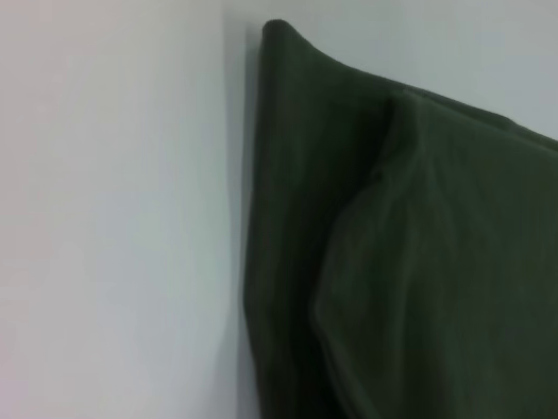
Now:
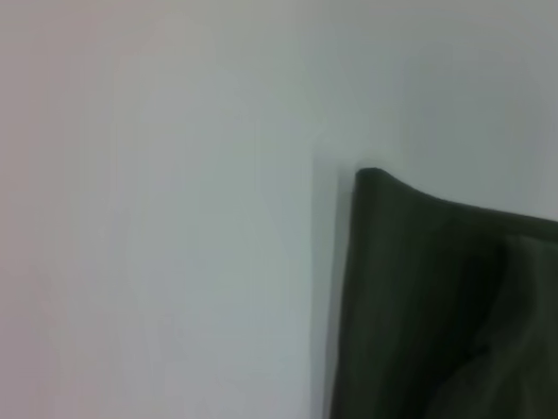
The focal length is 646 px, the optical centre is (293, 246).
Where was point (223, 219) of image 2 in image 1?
[145, 57]
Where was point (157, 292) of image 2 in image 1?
[88, 116]
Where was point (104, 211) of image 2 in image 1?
[33, 36]
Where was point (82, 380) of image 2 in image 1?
[22, 186]
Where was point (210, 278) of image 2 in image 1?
[136, 108]
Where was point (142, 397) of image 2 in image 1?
[80, 206]
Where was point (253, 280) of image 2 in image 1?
[175, 114]
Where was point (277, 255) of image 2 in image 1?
[196, 95]
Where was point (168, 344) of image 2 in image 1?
[100, 162]
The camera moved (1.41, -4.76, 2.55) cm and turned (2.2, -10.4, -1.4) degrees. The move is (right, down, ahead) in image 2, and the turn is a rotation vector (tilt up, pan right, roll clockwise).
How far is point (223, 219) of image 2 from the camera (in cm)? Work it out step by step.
Match in image 1: (145, 57)
Lens distortion: small
With the camera's turn undone = (145, 57) rotated by (-2.2, 10.4, 1.4) degrees = (270, 86)
Disparity in y = 86 - 219 = -133 px
Pixels from centre = 86 - 246 = -160 px
Depth = (focal length * move down - pixels from centre * move ahead) / disparity = (646 * (-4.76) - (-160) * 2.55) / (-133) = (-3074.96 - (-408)) / (-133) = -2666.96 / (-133) = 20.1 cm
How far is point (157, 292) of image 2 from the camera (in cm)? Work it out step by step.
Match in image 1: (88, 116)
Lens distortion: small
With the camera's turn undone = (88, 116) rotated by (-2.2, 10.4, 1.4) degrees = (215, 143)
Disparity in y = 143 - 292 = -149 px
Pixels from centre = 143 - 246 = -103 px
Depth = (focal length * move down - pixels from centre * move ahead) / disparity = (646 * (-4.76) - (-103) * 2.55) / (-149) = (-3074.96 - (-262.65)) / (-149) = -2812.31 / (-149) = 18.9 cm
